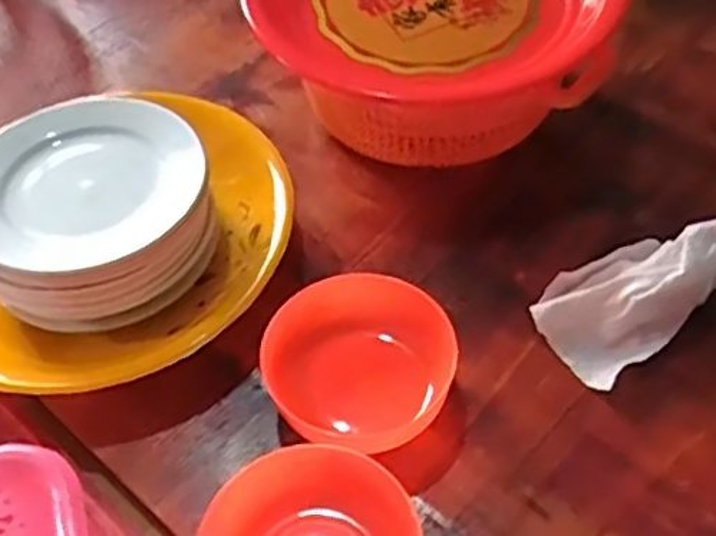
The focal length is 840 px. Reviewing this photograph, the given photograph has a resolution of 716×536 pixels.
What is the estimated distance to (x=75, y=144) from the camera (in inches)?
20.05

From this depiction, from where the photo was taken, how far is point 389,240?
556 mm

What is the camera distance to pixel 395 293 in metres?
0.471

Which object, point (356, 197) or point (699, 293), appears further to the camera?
point (356, 197)

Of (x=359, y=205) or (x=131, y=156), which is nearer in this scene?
(x=131, y=156)

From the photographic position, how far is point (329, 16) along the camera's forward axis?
0.586 metres

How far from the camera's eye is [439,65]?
1.812 ft

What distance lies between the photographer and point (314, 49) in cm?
55.4

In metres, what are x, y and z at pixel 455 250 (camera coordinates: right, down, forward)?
(0.062, -0.011, 0.537)

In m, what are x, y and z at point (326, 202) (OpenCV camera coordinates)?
(-0.022, -0.046, 0.591)

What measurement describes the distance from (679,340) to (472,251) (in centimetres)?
13.4

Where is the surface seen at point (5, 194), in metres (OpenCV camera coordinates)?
(-0.205, -0.043, 0.487)

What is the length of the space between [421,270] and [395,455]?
0.135 meters

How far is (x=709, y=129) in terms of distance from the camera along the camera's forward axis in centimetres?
60.3

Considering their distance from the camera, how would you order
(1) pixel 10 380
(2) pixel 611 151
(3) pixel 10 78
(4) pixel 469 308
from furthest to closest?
1. (3) pixel 10 78
2. (2) pixel 611 151
3. (4) pixel 469 308
4. (1) pixel 10 380

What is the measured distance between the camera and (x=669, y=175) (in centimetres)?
57.1

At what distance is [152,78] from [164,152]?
0.751 feet

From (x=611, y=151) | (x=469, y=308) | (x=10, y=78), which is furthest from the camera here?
(x=10, y=78)

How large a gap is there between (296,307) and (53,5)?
1.603ft

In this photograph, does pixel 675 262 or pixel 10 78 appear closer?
pixel 675 262

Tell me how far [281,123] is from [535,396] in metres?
0.281

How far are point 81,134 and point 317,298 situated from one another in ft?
0.600

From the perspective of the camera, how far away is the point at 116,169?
0.505 m
